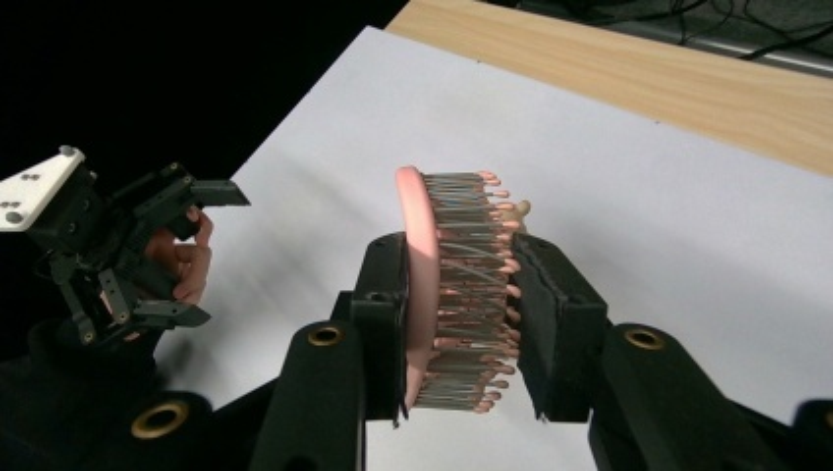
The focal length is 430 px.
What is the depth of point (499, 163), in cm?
39.8
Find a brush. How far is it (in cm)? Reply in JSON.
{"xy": [460, 350], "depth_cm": 10.3}
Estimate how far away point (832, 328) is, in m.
0.253
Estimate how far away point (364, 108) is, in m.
0.509
